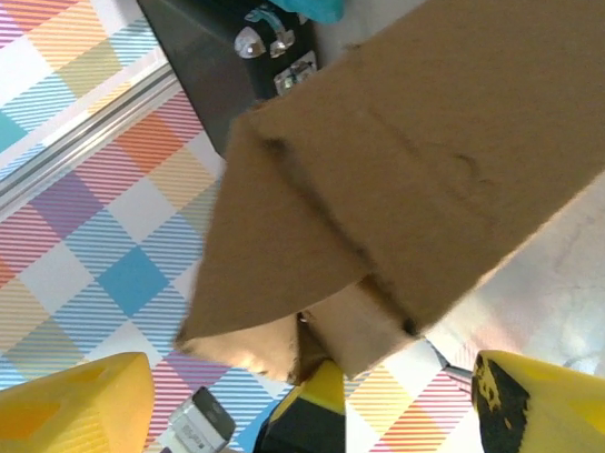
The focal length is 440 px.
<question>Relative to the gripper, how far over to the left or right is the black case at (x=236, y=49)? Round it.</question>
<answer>2 inches to the left</answer>
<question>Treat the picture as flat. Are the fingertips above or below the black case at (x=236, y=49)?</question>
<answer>Below</answer>
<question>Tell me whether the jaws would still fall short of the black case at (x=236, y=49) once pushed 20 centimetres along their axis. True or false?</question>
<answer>True</answer>
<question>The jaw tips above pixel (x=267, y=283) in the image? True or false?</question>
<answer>False</answer>
